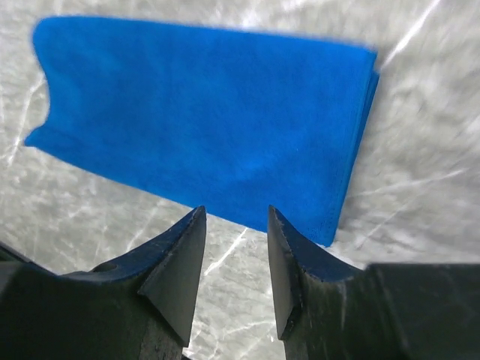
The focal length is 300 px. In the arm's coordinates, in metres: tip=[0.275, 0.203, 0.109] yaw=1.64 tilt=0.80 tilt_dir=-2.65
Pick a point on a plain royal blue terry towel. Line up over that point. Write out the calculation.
Plain royal blue terry towel: at (235, 123)
Going straight down, the gripper lands at: (285, 185)
Error right in the picture ≈ -0.041 m
Error up in the picture ≈ 0.048 m
Picture right, in the arm's axes = (cos(yaw), sin(yaw)) = (cos(1.64), sin(1.64)) = (-0.069, 0.998)
Picture up, in the arm's axes = (-sin(yaw), cos(yaw)) = (-0.998, -0.069)
Move = error right × picture right + error up × picture up = -0.041 × (-0.069, 0.998) + 0.048 × (-0.998, -0.069) = (-0.045, -0.044) m
Target = tip + move = (0.275, 0.203) + (-0.045, -0.044) = (0.230, 0.159) m
Distance to move = √((-0.045)² + (-0.044)²) = 0.063 m
Lined up before the move (within 0.02 m)? 0.063 ≥ 0.02, so no
